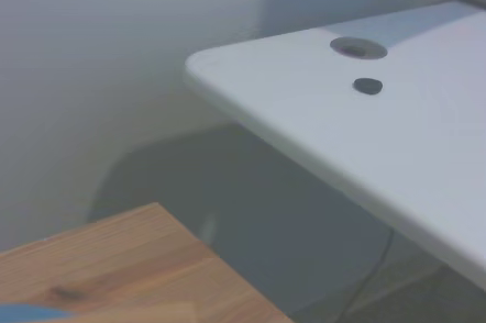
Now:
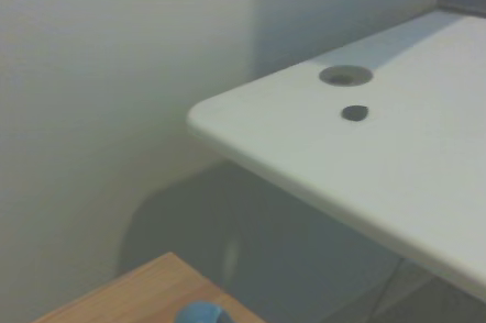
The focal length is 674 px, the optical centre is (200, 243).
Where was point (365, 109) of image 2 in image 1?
[379, 84]
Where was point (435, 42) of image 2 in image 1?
[453, 30]
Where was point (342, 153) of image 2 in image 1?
[353, 124]
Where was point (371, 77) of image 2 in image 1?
[385, 53]
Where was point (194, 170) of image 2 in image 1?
[179, 131]
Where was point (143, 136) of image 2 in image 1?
[131, 83]
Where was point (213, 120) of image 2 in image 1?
[214, 71]
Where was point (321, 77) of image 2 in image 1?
[333, 45]
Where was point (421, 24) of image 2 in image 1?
[438, 11]
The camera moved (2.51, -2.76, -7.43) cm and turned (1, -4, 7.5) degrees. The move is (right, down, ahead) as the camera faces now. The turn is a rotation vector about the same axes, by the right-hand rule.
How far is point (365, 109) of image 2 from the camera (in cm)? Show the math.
Match in image 1: (379, 84)
Lens distortion: small
Without the rotation = (379, 84) rotated by (-1, 4, -7.5) degrees = (407, 68)
Shift in x = 407 - 365 = 42 px
Pixels from centre = 407 - 200 = 207 px
Depth = (focal length * move right - pixels from centre * move ahead) / shift = (674 * 2.51 - 207 * (-7.43)) / 42 = (1691.74 - (-1538.01)) / 42 = 3229.75 / 42 = 76.9 cm
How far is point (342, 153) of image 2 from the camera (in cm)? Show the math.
Match in image 1: (353, 124)
Lens distortion: small
Without the rotation = (353, 124) rotated by (-1, 4, -7.5) degrees = (386, 112)
Shift in x = 386 - 342 = 44 px
Pixels from centre = 386 - 200 = 186 px
Depth = (focal length * move right - pixels from centre * move ahead) / shift = (674 * 2.51 - 186 * (-7.43)) / 44 = (1691.74 - (-1381.98)) / 44 = 3073.72 / 44 = 69.9 cm
